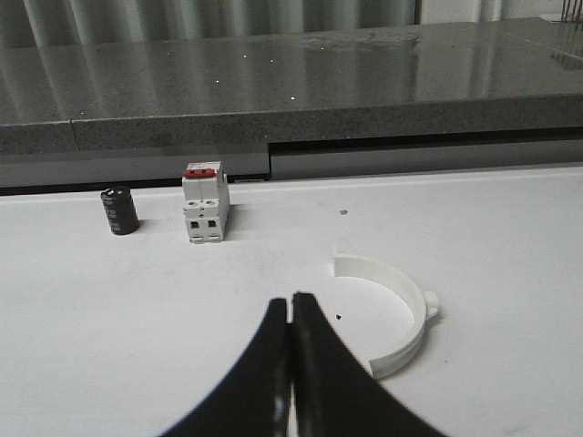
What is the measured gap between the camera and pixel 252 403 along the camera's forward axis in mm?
69

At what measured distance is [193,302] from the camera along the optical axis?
0.39m

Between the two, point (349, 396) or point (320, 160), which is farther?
point (320, 160)

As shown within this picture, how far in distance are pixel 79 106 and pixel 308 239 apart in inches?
14.45

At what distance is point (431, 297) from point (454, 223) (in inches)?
5.85

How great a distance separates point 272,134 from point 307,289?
0.23 m

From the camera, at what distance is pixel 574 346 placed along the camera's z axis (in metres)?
0.32

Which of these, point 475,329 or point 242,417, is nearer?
point 242,417

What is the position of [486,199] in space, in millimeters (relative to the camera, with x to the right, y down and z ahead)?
(226, -9, 515)

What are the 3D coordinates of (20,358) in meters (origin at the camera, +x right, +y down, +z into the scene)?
(-0.203, 0.114, 0.343)

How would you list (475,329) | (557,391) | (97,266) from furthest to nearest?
(97,266), (475,329), (557,391)

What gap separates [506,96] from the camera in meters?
0.54

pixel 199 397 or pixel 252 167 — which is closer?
pixel 199 397

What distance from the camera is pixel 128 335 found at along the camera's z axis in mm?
359

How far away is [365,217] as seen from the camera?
1.634 ft

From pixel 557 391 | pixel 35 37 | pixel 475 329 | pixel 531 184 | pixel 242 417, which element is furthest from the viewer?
pixel 35 37

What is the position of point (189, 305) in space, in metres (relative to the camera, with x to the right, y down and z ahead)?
(-0.084, 0.084, 0.385)

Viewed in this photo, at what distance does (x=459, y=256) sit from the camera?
0.42m

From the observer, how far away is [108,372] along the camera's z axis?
326mm

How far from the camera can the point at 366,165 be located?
592 mm

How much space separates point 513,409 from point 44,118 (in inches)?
22.37

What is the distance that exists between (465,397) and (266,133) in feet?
1.20

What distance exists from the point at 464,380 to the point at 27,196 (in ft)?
1.82
